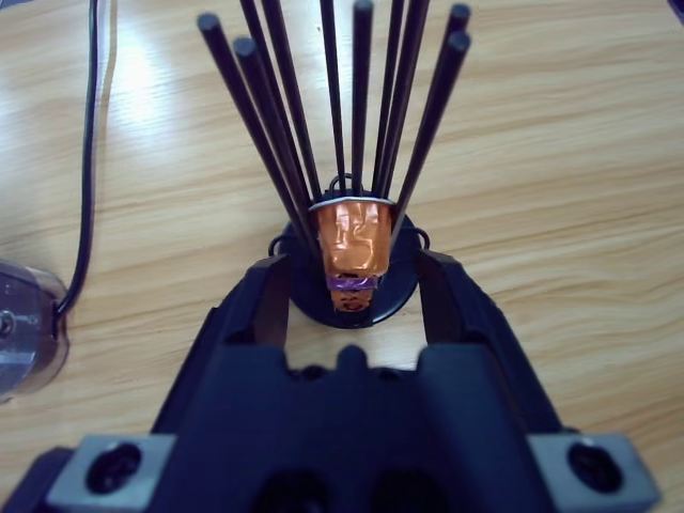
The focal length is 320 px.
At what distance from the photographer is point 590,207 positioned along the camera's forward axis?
0.26 metres

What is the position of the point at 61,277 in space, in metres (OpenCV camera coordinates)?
(-0.223, 0.004, 0.242)

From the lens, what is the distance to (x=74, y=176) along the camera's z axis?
0.26 m

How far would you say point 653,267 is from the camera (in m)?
0.24

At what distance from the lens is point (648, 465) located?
8.33 inches

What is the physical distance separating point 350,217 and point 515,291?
18.7cm

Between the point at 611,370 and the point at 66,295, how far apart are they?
405 mm

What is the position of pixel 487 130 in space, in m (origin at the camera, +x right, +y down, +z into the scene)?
(0.117, -0.120, 0.271)

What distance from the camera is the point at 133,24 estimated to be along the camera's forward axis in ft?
0.98

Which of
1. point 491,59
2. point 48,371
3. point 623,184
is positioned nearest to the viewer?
point 48,371

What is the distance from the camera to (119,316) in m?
0.23

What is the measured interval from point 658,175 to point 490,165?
0.478 ft

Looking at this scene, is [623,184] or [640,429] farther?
[623,184]

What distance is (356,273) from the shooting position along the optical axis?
10.9 cm

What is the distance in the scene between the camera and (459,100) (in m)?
0.28

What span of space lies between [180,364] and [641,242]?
0.37 metres

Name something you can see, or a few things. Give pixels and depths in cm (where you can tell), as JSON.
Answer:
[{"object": "orange capsule", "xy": [355, 236], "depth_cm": 10.6}, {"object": "cable", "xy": [90, 139]}]

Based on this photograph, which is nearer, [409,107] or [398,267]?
[398,267]
